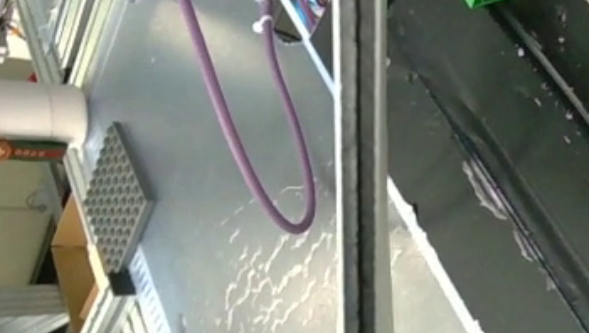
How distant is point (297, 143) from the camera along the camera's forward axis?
56.3 cm

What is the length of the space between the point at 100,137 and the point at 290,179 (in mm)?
408

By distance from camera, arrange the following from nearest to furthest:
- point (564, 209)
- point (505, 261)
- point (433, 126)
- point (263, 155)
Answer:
point (564, 209) → point (505, 261) → point (433, 126) → point (263, 155)

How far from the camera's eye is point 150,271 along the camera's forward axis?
78.0 cm

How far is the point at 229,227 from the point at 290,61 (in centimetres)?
16.1

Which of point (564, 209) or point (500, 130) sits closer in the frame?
point (564, 209)

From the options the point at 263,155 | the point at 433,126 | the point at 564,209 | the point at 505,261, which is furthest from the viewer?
the point at 263,155

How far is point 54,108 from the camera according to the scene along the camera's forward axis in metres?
0.920

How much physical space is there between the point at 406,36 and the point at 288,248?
0.192 meters

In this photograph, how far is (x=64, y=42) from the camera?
1035mm

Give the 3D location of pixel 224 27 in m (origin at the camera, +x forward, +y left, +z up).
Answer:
(0.672, 0.059, 0.119)

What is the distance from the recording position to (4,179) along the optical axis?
3373 millimetres

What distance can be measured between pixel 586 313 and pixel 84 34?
77.1 cm

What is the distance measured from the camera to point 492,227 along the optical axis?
1.326 feet

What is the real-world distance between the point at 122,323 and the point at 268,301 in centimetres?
30.8

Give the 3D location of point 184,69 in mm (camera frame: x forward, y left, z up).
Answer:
(737, 104, 91)

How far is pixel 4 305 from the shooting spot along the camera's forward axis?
2.483 m

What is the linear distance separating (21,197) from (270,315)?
10.087ft

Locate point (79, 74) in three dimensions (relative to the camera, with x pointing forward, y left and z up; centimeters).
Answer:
(97.9, 26.8, 11.2)

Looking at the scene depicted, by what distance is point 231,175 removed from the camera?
25.62 inches

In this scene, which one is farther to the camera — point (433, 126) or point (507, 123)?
point (433, 126)

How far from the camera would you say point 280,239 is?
0.581 metres

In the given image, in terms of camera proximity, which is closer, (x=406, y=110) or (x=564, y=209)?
(x=564, y=209)
